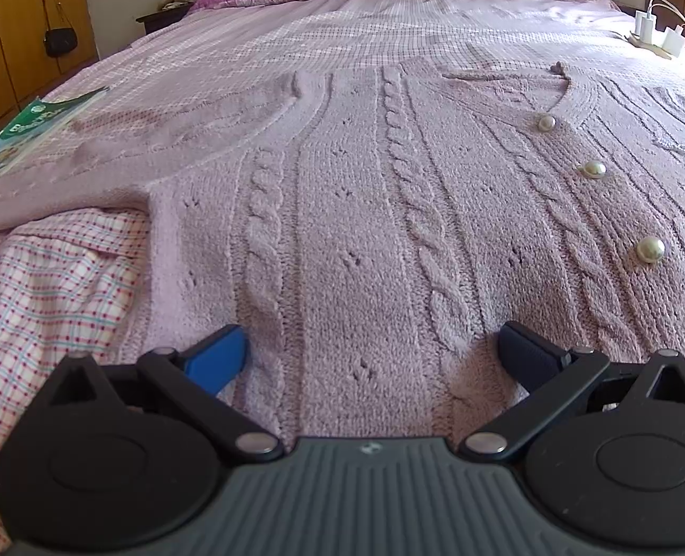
From where the picture was taken, the spot at (295, 427) is about 0.12 m away.
Of the spot at (492, 374) and the spot at (257, 25), nearest the camera position is the spot at (492, 374).
For the spot at (642, 131) versus the spot at (256, 493), the deeper object is the spot at (642, 131).
